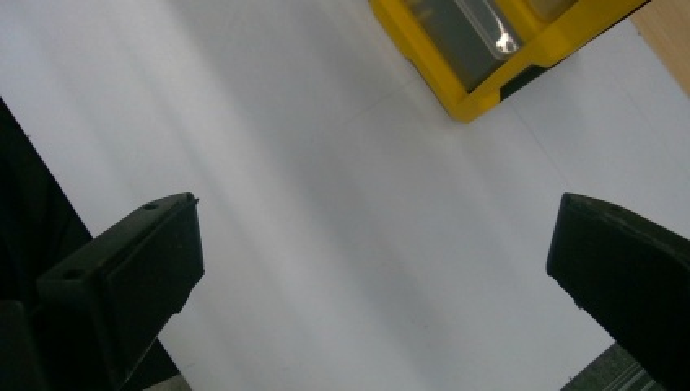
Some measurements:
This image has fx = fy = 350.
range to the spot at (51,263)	33.0cm
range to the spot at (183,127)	28.1cm
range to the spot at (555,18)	17.7cm
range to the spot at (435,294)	28.6cm
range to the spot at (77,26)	28.1cm
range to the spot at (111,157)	27.3cm
